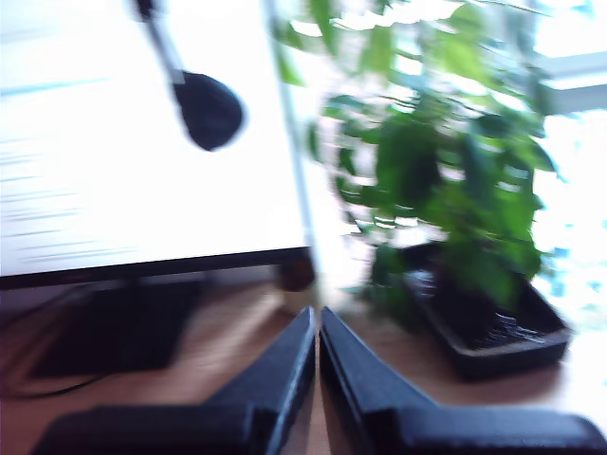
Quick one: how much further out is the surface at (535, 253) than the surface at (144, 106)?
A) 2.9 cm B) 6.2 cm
B) 6.2 cm

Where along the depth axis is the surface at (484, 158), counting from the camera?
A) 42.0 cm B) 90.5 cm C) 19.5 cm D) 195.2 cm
A) 42.0 cm

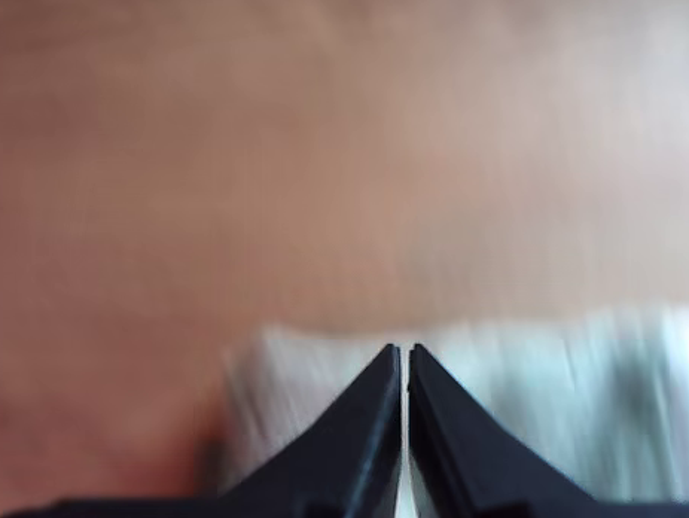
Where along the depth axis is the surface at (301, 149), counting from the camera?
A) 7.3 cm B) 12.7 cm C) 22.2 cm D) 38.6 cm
C) 22.2 cm

